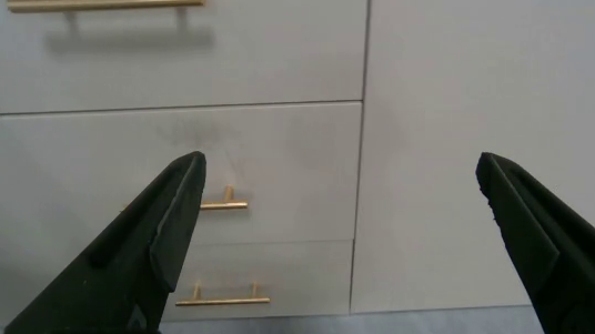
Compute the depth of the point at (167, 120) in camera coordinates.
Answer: 37.5 centimetres.
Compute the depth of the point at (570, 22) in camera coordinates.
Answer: 31.2 centimetres.
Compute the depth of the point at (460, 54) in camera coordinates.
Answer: 33.4 centimetres.
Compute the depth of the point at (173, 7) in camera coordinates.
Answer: 27.2 centimetres.
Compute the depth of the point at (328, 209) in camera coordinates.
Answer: 48.0 centimetres.
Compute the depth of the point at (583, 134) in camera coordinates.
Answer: 40.2 centimetres.
